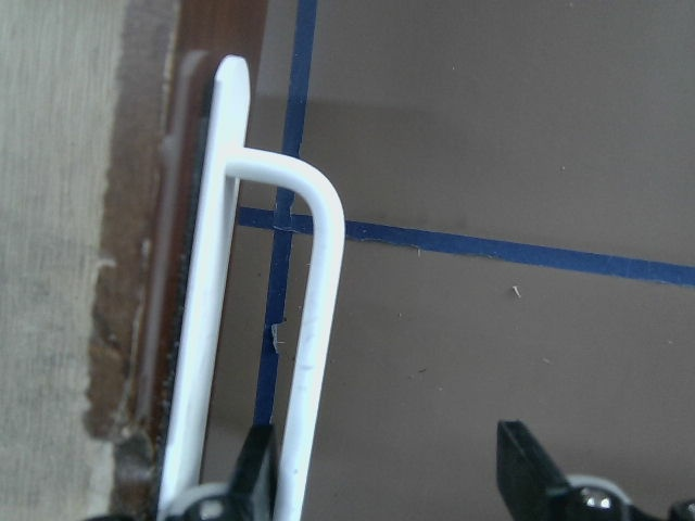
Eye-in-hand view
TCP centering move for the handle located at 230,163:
Left: 3.9 centimeters; up: 8.5 centimeters.
